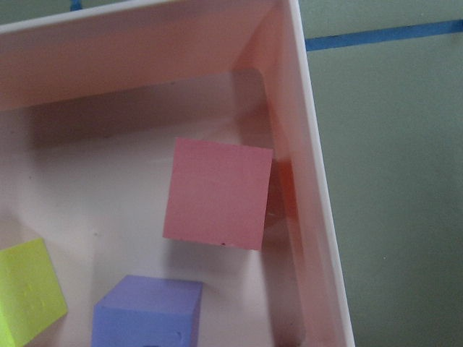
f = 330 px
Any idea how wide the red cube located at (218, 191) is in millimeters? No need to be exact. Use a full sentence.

The estimated width of the red cube located at (218, 191) is 60 millimeters.

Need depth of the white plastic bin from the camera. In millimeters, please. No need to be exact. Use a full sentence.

The depth of the white plastic bin is 268 millimeters.

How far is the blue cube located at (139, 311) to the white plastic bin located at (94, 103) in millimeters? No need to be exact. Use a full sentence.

As the crow flies, the blue cube located at (139, 311) to the white plastic bin located at (94, 103) is 164 millimeters.

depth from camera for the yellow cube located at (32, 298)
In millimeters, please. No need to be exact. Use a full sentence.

The yellow cube located at (32, 298) is at a depth of 233 millimeters.

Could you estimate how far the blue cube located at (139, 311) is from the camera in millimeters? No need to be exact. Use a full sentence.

The blue cube located at (139, 311) appears at a camera distance of 203 millimeters.

